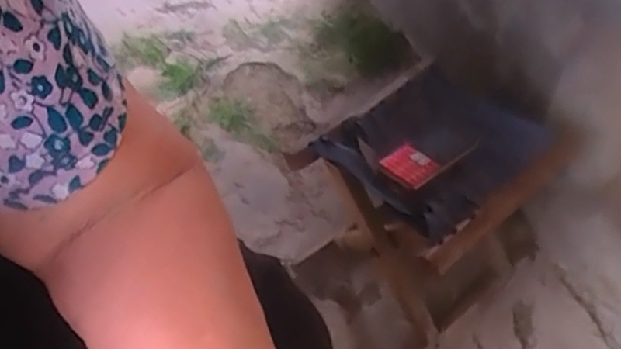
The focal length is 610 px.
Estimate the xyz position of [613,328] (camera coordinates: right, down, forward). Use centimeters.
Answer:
(40.6, 20.7, 80.7)

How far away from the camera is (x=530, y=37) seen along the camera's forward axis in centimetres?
95.0

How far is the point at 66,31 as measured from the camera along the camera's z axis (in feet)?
0.797

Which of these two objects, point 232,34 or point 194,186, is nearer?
point 194,186

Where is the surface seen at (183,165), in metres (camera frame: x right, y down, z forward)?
(-0.059, -0.004, 0.285)

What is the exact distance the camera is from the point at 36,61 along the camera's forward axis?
234 millimetres

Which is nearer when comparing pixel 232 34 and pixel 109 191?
pixel 109 191

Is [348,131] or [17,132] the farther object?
[348,131]

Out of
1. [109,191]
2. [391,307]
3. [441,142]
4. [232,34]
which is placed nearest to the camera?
[109,191]

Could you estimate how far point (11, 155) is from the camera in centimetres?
24.6

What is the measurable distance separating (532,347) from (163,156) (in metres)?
0.661

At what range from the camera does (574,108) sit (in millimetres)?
875

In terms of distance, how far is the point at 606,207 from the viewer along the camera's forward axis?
812mm

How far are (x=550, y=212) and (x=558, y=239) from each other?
0.041 m

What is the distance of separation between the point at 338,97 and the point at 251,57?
8.49 inches

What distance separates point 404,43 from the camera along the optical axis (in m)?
1.269

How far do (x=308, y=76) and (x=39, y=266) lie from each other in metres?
0.913

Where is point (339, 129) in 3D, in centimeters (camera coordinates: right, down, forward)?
(3.3, -5.1, 69.8)

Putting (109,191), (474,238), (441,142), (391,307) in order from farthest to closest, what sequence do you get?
(391,307), (441,142), (474,238), (109,191)

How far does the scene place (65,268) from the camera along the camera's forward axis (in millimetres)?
286

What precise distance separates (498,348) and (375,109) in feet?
1.170

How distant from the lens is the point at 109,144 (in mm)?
261

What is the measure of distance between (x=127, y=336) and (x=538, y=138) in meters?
0.570
